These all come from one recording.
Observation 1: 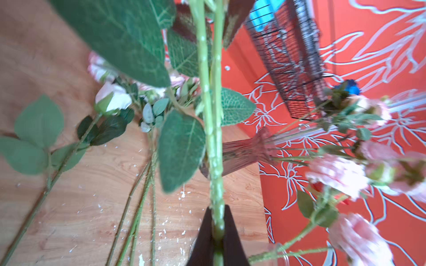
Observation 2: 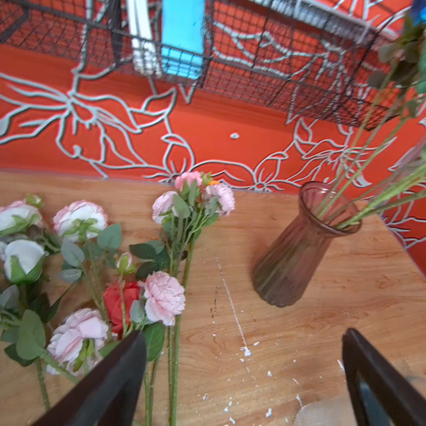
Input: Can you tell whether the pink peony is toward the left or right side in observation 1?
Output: right
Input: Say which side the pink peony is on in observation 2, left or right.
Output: left
